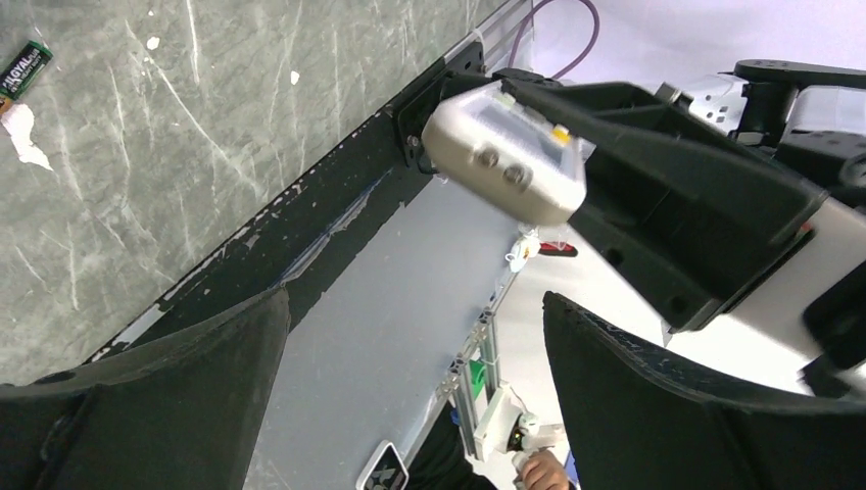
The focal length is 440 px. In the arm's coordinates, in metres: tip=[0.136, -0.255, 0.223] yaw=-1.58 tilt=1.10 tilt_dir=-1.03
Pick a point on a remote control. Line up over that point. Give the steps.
Remote control: at (506, 163)
Going straight down, the gripper lands at: (101, 199)
Offset right in the picture ≈ 0.002 m
Offset up in the picture ≈ 0.049 m
Picture right, in the arm's axes = (cos(yaw), sin(yaw)) = (cos(-1.58), sin(-1.58)) = (-0.009, -1.000)
Picture up, in the arm's axes = (-sin(yaw), cos(yaw)) = (1.000, -0.009)
Move = offset right · picture right + offset up · picture up = 0.002 · (-0.009, -1.000) + 0.049 · (1.000, -0.009) = (0.049, -0.002) m
New position = tip + move = (0.136, -0.255) + (0.049, -0.002) = (0.185, -0.257) m
Length of the move = √(0.049² + (-0.002)²) = 0.049 m
Lined up already (within 0.02 m)? 0.049 ≥ 0.02, so no
